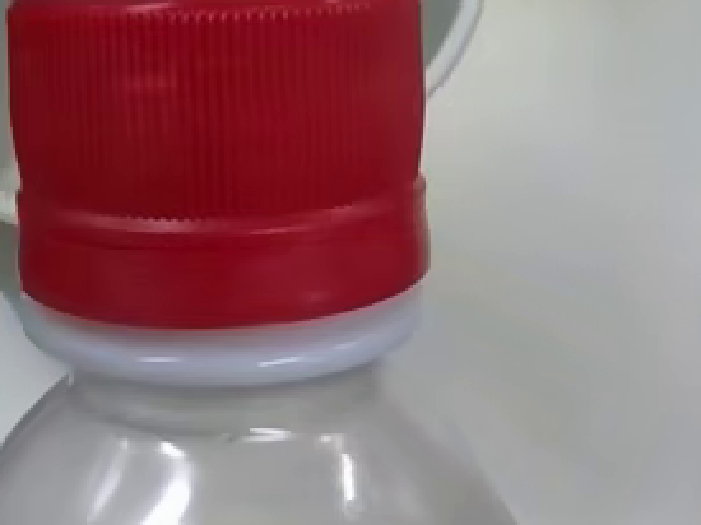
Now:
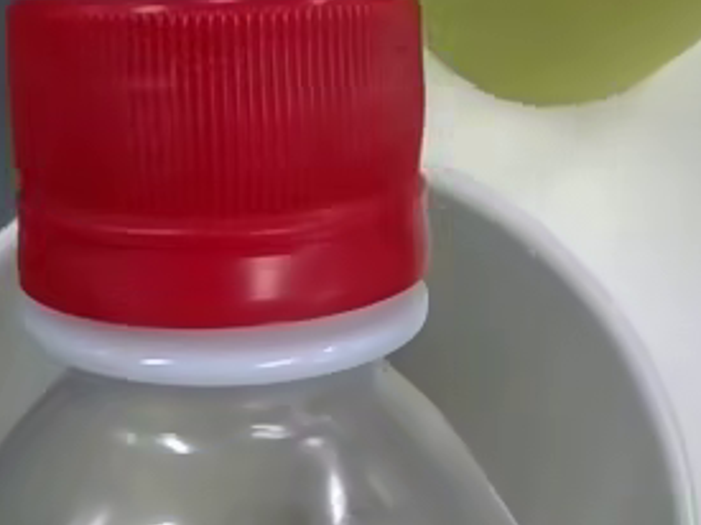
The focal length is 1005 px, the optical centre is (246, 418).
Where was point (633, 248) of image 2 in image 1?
[537, 60]
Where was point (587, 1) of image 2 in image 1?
out of view
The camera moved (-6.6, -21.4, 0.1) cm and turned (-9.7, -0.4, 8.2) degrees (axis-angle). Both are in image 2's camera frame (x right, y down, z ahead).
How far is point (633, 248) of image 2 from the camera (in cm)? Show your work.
Same point in image 1: (537, 60)
Lens distortion: small
Without the rotation = (537, 60) rotated by (9.7, 0.4, -8.2) degrees = (498, -190)
Disparity in y = -190 - 248 = -438 px
Pixels from centre = -190 - 418 = -608 px
Depth = (focal length × move down - pixels from centre × move ahead) / disparity = (1005 × (-21.4) - (-608) × 0.1) / (-438) = (-21507 - (-60.8)) / (-438) = -21446.2 / (-438) = 49.0 cm
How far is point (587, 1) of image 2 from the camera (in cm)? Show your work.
Same point in image 1: out of view, so can't triangulate
Depth ≈ 37.3 cm
